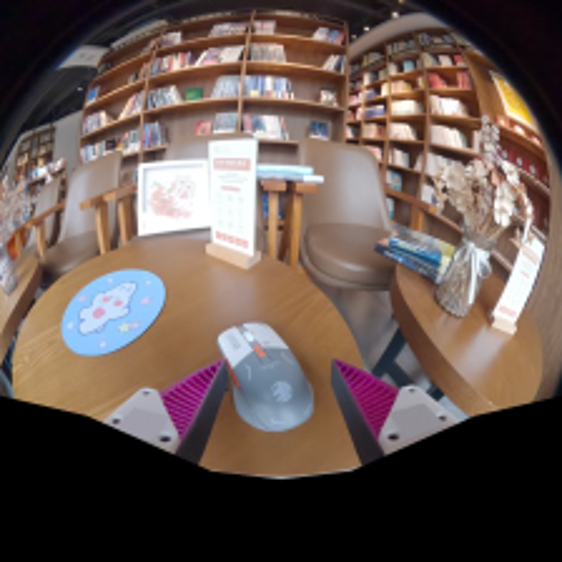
Work out how far the spot at (189, 144) is from the camera's viewpoint. Use centimetres. Round it.
=> 81 cm
the spot at (234, 224) further than 70 cm from cam
=> no
For the log: distance between the spot at (234, 224) and the spot at (189, 144)? Use centimetres. Round it.
=> 79 cm
Depth reading at the spot at (324, 99)? Use centimetres. Round it.
=> 136 cm
Work out how far the spot at (244, 329) is from the camera's viewpoint. Use centimetres. Round it.
=> 22 cm
Could you estimate how far the spot at (327, 462) is from the camera? Use centimetres. Round it.
=> 13 cm
